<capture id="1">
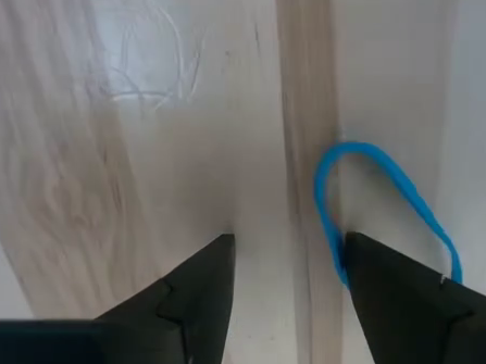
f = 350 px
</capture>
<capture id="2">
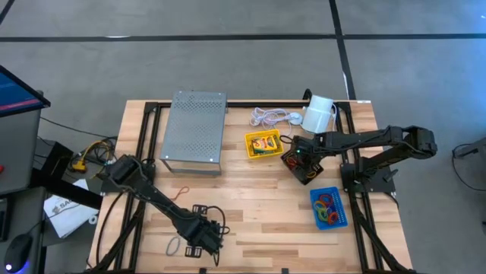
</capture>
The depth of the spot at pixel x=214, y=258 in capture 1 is 85mm.
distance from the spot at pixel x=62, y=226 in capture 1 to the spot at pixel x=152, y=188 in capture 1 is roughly 32mm
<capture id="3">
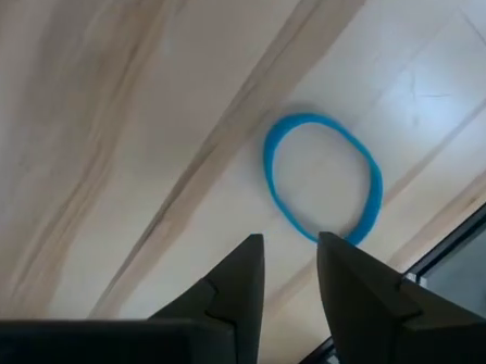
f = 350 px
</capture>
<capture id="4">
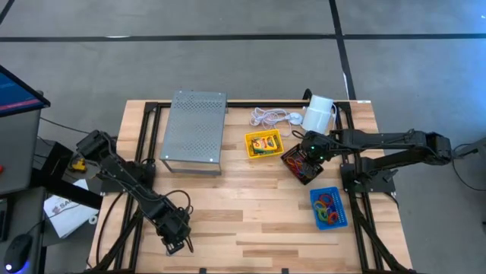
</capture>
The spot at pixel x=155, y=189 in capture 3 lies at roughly 129mm from the camera.
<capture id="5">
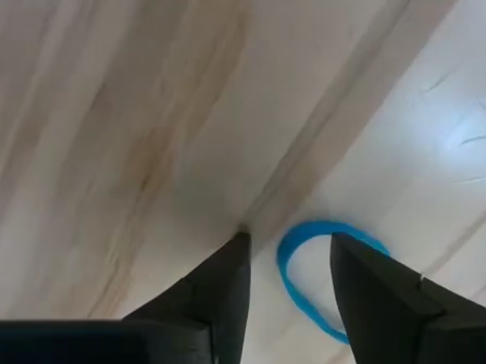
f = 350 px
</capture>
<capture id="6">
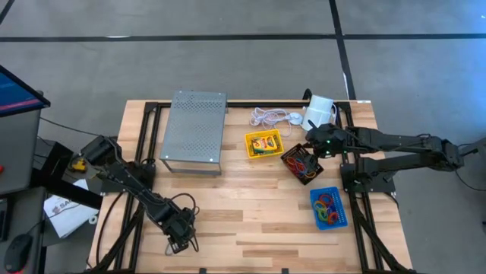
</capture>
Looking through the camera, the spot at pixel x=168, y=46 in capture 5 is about 82mm away.
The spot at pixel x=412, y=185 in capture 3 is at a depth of 166mm.
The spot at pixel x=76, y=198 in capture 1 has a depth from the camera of 107mm.
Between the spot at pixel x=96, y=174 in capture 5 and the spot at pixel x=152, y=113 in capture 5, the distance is 23mm.
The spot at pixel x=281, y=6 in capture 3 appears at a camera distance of 101mm.
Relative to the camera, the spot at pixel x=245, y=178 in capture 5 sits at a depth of 106mm.
